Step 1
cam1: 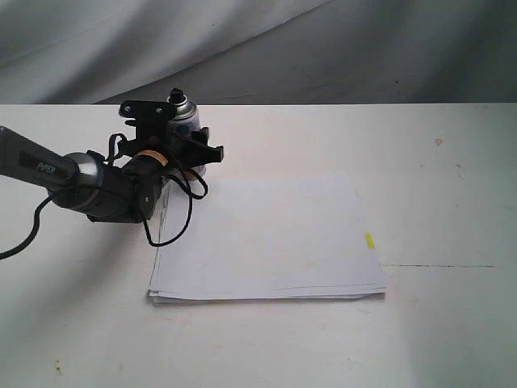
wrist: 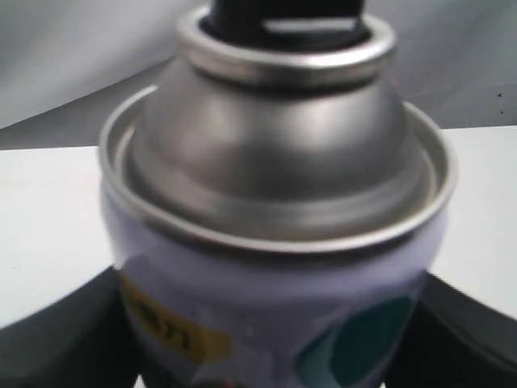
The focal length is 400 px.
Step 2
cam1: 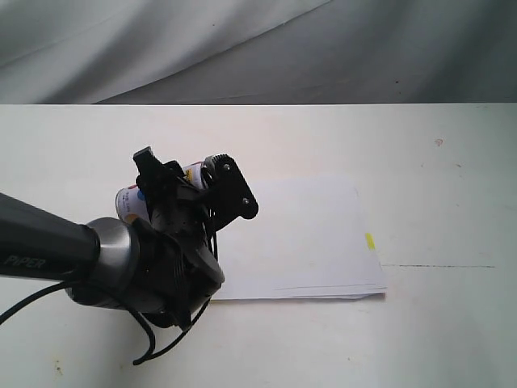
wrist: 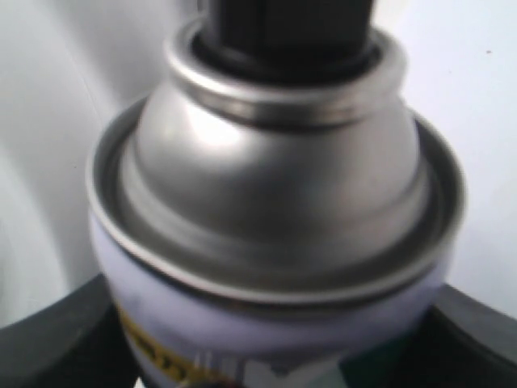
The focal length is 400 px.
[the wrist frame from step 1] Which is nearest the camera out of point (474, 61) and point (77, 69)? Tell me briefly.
It's point (77, 69).
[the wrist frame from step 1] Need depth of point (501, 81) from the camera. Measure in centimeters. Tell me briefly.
Roughly 65.8 cm.
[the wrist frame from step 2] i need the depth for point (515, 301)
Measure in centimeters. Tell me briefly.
The depth is 13.9 cm.
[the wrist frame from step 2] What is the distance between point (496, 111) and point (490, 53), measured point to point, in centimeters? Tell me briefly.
It's about 2.4 cm.
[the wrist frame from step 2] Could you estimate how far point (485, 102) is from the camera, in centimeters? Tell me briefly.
Roughly 15.7 cm.
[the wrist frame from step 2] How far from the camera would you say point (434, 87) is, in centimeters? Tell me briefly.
Its depth is about 17.9 cm.
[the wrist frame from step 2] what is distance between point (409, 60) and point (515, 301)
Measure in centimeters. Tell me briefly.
My estimate is 11.4 cm.
